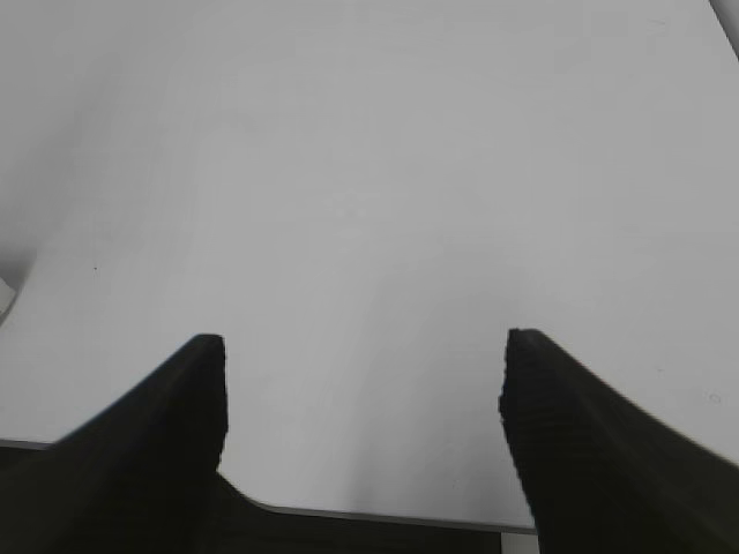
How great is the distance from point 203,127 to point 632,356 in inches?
15.51

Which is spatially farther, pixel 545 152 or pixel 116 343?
pixel 545 152

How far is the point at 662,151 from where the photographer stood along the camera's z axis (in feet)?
1.564

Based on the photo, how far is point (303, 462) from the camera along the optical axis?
339mm

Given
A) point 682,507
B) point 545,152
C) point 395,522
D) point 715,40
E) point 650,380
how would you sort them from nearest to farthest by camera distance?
point 682,507, point 395,522, point 650,380, point 545,152, point 715,40

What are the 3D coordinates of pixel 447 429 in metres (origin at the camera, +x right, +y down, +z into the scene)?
(0.046, 0.107, 0.348)

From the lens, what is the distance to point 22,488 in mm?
68

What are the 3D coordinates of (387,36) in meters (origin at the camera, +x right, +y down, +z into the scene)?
(0.015, -0.225, 0.583)

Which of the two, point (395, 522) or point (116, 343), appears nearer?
point (395, 522)

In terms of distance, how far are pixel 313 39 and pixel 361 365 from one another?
14.33 inches

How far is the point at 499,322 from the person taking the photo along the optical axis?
38.9 cm

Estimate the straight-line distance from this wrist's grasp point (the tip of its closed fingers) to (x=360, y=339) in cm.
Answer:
26.5

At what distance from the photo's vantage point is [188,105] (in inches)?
20.83

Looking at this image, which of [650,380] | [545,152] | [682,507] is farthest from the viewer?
[545,152]

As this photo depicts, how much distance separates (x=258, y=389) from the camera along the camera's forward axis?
0.366 m

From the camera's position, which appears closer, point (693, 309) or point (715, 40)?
point (693, 309)

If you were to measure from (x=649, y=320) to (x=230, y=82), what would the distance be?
41.9cm

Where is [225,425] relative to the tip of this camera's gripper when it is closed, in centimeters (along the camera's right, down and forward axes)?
(-3.0, 1.1, 0.0)

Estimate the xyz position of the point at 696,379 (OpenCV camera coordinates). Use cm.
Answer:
(20.5, 7.8, 36.2)

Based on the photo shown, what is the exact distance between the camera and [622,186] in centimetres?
45.6

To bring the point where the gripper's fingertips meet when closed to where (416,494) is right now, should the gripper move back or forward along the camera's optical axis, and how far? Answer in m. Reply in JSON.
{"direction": "forward", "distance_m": 0.206}

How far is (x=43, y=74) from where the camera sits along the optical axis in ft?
1.844

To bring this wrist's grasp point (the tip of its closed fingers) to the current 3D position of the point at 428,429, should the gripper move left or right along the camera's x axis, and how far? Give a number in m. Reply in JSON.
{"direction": "right", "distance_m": 0.036}

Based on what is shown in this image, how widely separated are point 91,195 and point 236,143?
0.125 metres

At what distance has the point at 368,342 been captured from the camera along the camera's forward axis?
383 millimetres

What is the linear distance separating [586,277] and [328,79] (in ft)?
0.994

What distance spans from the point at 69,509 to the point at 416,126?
46.9 centimetres
